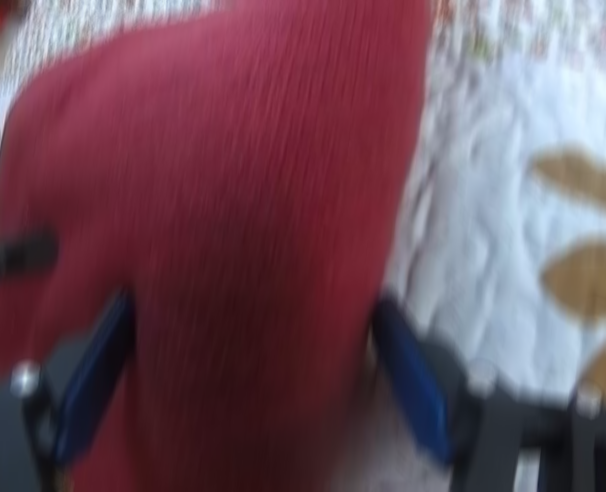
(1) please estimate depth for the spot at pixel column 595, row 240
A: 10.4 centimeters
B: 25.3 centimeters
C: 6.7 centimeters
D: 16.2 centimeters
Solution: A: 10.4 centimeters
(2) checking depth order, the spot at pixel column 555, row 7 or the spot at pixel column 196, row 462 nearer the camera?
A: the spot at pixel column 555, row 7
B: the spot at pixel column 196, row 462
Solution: B: the spot at pixel column 196, row 462
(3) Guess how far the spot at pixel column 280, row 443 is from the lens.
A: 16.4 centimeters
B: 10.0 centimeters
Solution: B: 10.0 centimeters
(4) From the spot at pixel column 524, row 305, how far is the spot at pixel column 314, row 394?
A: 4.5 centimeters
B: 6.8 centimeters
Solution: B: 6.8 centimeters
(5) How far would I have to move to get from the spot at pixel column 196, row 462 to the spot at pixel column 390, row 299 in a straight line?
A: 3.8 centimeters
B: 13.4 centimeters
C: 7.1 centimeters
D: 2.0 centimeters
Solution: C: 7.1 centimeters
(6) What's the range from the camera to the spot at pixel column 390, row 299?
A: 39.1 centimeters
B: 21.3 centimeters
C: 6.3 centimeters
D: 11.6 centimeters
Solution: D: 11.6 centimeters
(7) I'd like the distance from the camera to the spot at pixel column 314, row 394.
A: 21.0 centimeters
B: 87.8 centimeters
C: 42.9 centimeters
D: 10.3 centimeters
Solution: D: 10.3 centimeters
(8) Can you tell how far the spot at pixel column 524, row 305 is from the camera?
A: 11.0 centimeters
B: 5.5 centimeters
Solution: A: 11.0 centimeters
